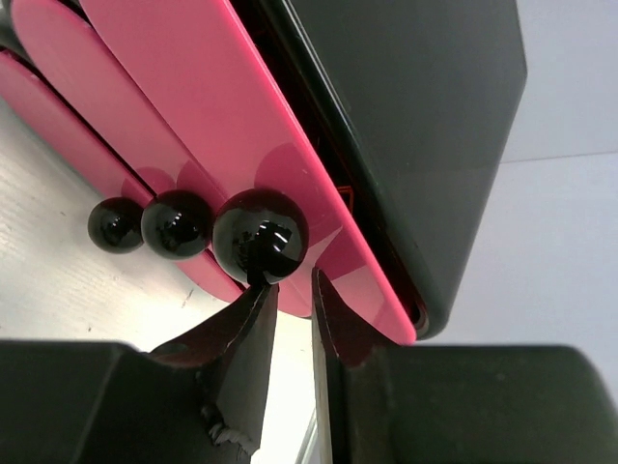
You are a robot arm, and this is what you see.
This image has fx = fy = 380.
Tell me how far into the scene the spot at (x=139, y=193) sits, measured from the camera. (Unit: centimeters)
Approximately 18.2 cm.
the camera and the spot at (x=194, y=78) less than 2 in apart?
no
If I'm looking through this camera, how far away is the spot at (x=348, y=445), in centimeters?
5.4 cm or so.
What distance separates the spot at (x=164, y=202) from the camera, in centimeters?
That's 16.3 cm.
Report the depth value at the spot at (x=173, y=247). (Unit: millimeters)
It's roughly 166 mm from the lens.
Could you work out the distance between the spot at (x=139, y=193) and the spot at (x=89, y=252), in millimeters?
The distance is about 65 mm.
